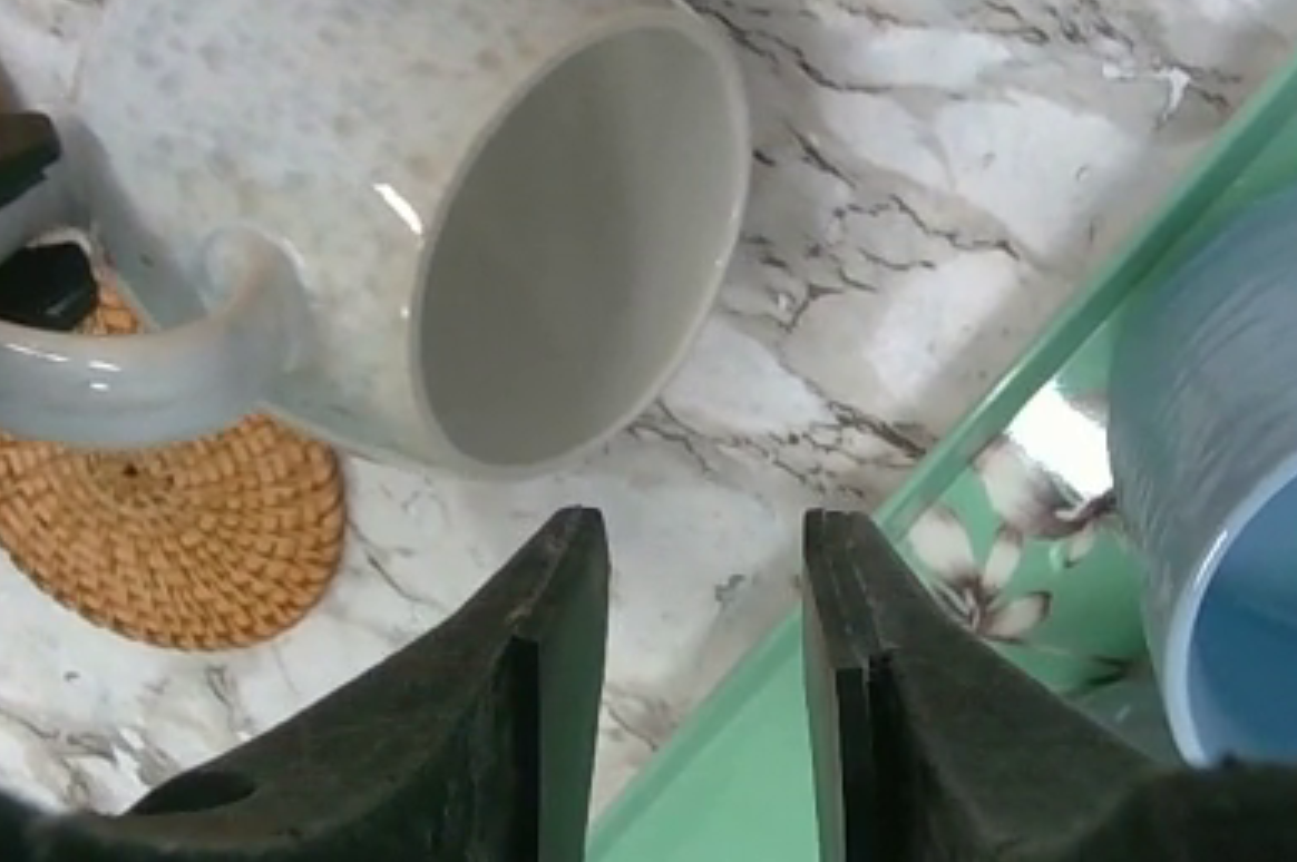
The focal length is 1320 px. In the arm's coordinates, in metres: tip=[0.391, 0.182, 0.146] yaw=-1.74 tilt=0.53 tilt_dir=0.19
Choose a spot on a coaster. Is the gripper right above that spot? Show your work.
Coaster: at (192, 546)
Going straight down, the gripper lands at: (850, 220)
Offset right in the image ≈ -0.165 m
Offset up in the image ≈ -0.092 m
Image right, in the arm's axes = (cos(yaw), sin(yaw)) = (cos(-1.74), sin(-1.74)) = (-0.168, -0.986)
Image up, in the arm's axes = (-sin(yaw), cos(yaw)) = (0.986, -0.168)
Move = offset right × image right + offset up × image up = -0.165 × (-0.168, -0.986) + (-0.092) × (0.986, -0.168) = (-0.063, 0.178) m
Target = tip + move = (0.391, 0.182) + (-0.063, 0.178) = (0.328, 0.360) m
Length of the move = √((-0.063)² + 0.178²) = 0.189 m
Lined up (within 0.02 m)? 0.189 ≥ 0.02, so no
